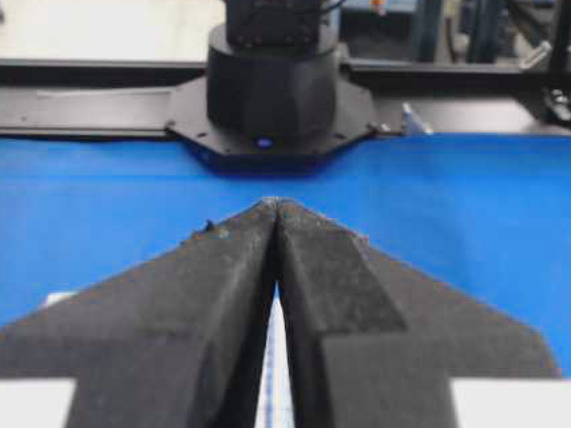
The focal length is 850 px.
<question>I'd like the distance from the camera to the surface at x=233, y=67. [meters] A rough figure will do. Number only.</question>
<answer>0.75</answer>
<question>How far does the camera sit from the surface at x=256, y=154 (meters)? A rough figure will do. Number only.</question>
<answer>0.75</answer>
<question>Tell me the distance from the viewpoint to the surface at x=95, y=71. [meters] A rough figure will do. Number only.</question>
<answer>0.91</answer>
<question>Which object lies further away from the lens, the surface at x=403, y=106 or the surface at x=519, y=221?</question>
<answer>surface at x=403, y=106</answer>
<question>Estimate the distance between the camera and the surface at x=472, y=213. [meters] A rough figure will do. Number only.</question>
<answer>0.72</answer>
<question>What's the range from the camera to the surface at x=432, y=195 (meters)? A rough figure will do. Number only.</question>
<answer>0.74</answer>
